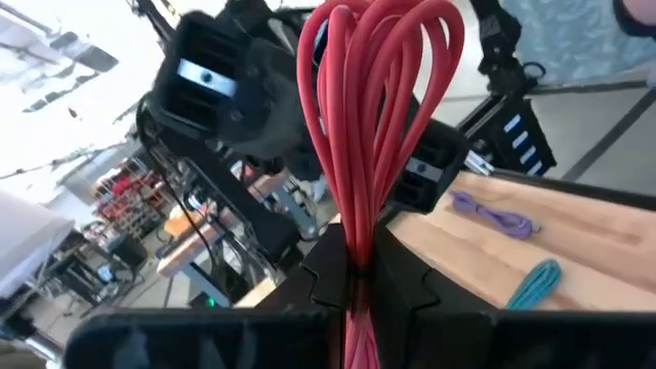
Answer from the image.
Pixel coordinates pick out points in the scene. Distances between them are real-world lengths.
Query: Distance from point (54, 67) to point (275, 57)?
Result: 517.4 centimeters
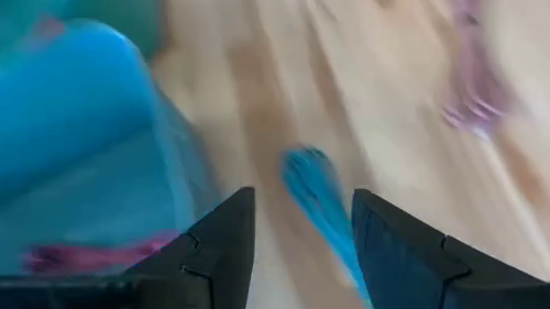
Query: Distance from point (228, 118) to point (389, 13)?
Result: 16.6 centimeters
